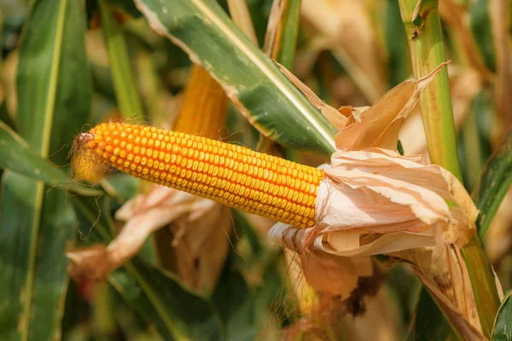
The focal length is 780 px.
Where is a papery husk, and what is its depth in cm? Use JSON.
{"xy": [376, 215], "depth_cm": 53.5}
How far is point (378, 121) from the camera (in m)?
0.56
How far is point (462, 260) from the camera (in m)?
0.57
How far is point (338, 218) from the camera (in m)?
0.54
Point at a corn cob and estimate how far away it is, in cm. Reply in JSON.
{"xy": [205, 169], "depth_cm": 51.2}
